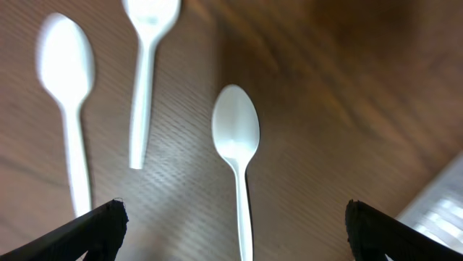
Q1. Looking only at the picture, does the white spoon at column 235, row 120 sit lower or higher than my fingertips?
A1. higher

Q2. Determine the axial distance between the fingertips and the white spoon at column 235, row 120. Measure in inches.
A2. 3.8

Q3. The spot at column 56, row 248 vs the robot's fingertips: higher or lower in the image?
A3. lower

